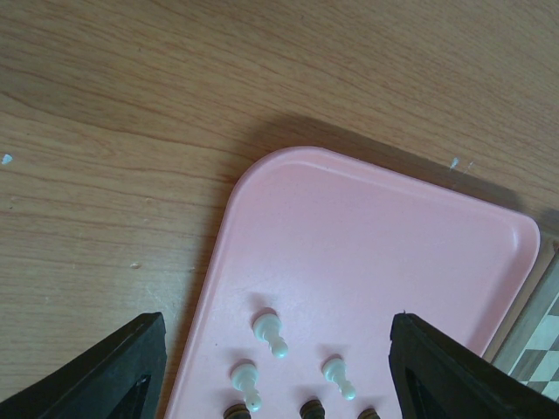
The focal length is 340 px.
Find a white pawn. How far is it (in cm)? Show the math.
Position in the image: (266, 327)
Edge pixels: (258, 317), (288, 348)
Span in the image = sqrt((288 - 258)^2 + (348 - 317)^2) = 43 px
Physical span ≈ 2.2 cm
Distance from the camera = focal length * physical span / span in the image = 340 * 2.2 / 43 = 17.4 cm
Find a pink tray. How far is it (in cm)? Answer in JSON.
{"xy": [334, 240], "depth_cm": 18.2}
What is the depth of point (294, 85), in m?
0.15
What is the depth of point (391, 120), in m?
0.17
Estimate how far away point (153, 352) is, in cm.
8.6
